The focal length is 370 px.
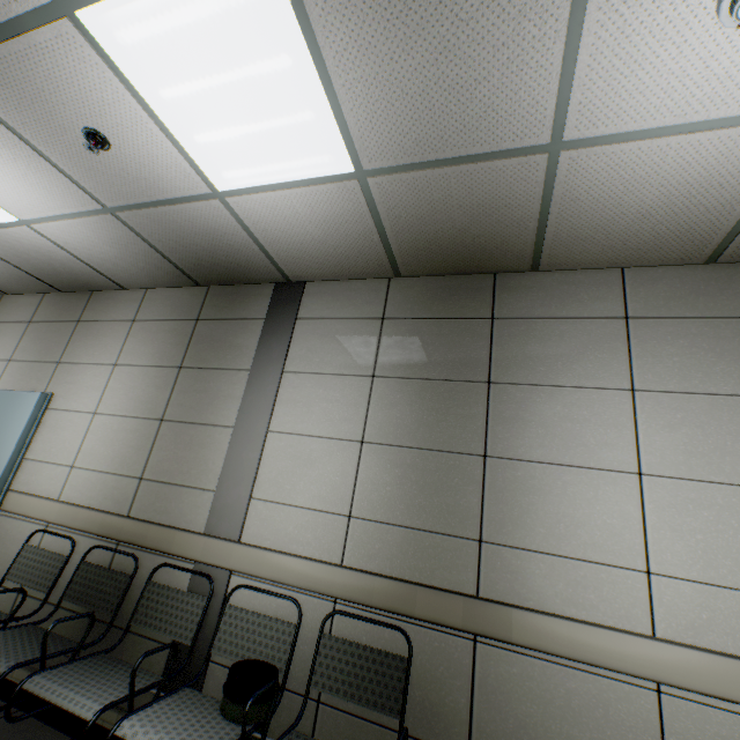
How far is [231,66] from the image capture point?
1.67 metres

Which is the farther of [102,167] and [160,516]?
[160,516]

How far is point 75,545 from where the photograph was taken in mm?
2863

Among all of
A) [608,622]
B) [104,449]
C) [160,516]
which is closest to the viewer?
[608,622]

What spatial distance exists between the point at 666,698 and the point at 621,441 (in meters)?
1.18

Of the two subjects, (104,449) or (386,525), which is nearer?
(386,525)

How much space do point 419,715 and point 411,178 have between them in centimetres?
287

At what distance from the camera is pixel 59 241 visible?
3.27 meters

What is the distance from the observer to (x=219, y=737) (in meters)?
1.68

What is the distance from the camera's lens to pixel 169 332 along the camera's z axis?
3547 mm

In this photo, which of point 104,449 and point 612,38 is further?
point 104,449

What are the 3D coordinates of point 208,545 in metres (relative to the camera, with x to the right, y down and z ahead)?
(-1.11, 1.21, 2.55)

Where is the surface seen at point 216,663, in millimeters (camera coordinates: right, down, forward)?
(-953, 1823, 2301)

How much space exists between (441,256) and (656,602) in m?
2.31

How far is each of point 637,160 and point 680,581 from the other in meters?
2.06

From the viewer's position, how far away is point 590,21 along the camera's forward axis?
4.38 ft

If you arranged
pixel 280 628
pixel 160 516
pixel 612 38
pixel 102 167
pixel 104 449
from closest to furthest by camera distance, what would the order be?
pixel 612 38, pixel 280 628, pixel 102 167, pixel 160 516, pixel 104 449

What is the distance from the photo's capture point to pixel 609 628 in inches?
70.5

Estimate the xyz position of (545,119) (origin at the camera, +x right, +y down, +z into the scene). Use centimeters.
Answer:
(79, -113, 167)

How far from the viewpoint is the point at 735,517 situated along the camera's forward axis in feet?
6.07

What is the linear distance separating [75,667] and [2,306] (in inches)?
180

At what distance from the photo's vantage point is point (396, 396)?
2.62 metres

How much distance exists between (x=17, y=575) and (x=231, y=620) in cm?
194
